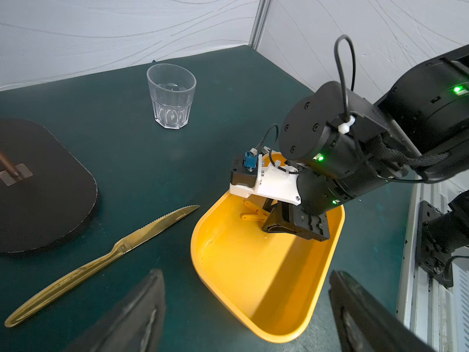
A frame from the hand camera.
If the end effector should aim straight at the gold knife @ (x=52, y=292), what in-plane move is needed? Measure in centimeters. Answer in a sentence. In the wrist camera view, aligning the jaws with the gold knife @ (x=52, y=292) takes a move of 20.9 centimetres left and 11.3 centimetres down.
Forward distance along the tool axis, fingertips to the gold knife @ (x=52, y=292)? Measure in centimeters. Answer in a sentence. Measured along the approach axis, the fingertips are short of the gold knife @ (x=52, y=292) by 6.9 centimetres.
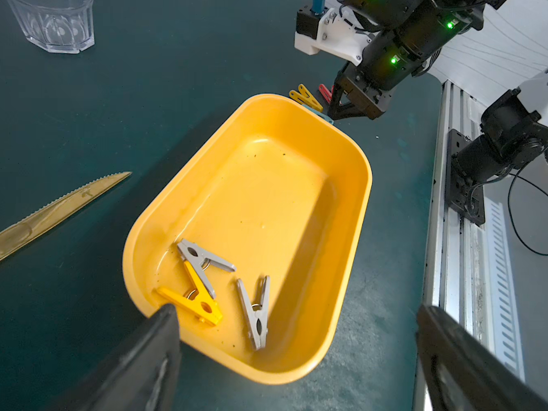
Forward distance along the tool axis, fingertips to the grey clothespin @ (x=198, y=256)? Measure in centimeters. Answer in a sentence. Measured along the approach axis, the fingertips are short of the grey clothespin @ (x=198, y=256) by 12.2 centimetres.
